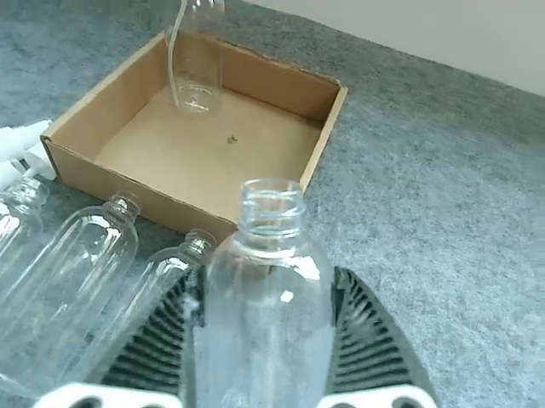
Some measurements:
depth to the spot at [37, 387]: 18.4 centimetres
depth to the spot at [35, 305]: 20.6 centimetres
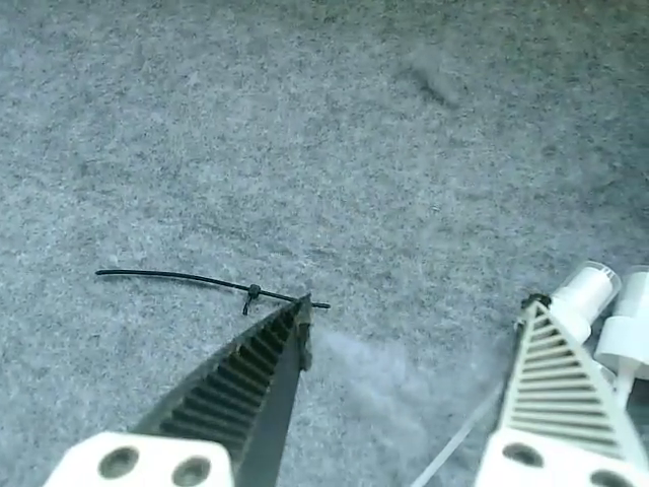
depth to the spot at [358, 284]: 20.4 centimetres
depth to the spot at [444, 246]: 20.8 centimetres
